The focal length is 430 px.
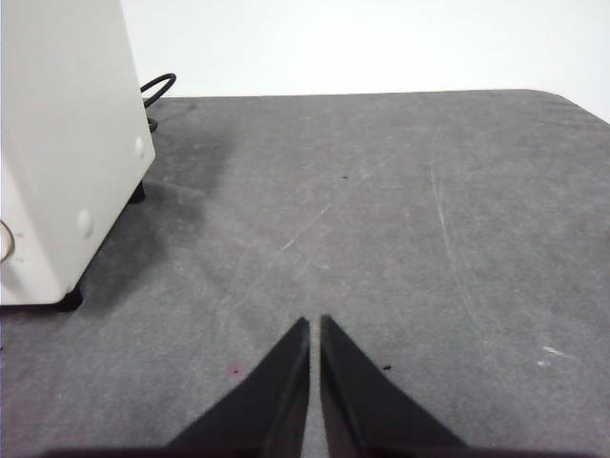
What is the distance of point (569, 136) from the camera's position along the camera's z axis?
1.762ft

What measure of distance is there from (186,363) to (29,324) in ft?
0.37

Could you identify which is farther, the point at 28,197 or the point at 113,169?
the point at 113,169

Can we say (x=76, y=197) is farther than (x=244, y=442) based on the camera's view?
Yes

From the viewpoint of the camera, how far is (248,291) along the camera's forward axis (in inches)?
12.00

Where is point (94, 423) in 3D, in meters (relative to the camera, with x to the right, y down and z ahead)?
(-0.113, 0.101, 0.223)

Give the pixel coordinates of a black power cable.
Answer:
(156, 91)

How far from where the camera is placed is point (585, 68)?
2.210ft

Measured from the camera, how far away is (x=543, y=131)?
1.816ft

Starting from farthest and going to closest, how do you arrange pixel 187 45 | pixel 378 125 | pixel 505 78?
pixel 505 78, pixel 187 45, pixel 378 125

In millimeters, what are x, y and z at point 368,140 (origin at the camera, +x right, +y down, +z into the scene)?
(69, -108, 531)

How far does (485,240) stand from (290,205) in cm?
17.3

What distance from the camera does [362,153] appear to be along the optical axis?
50.0 cm

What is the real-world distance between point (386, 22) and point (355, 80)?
0.09 meters

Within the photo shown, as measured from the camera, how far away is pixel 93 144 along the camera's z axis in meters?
0.29

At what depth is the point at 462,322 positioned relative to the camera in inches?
11.02

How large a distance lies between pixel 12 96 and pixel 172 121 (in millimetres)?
387

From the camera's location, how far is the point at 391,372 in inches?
9.76
